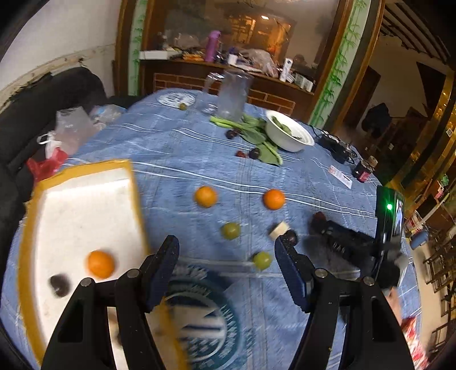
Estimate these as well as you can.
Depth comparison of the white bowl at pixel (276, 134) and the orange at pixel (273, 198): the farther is the white bowl.
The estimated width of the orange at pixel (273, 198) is 0.036 metres.
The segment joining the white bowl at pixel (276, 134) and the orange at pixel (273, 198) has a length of 0.200 metres.
